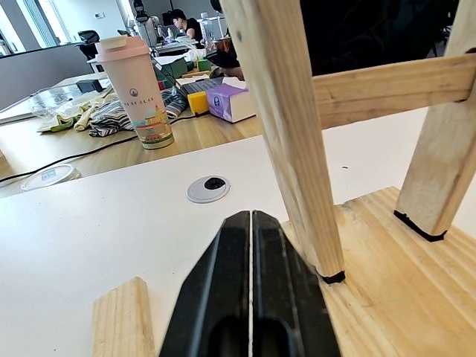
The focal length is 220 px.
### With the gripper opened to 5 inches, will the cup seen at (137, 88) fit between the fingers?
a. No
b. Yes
b

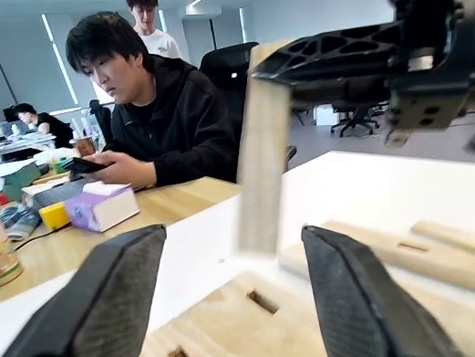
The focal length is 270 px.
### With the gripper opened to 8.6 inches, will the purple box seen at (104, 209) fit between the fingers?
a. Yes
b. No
a

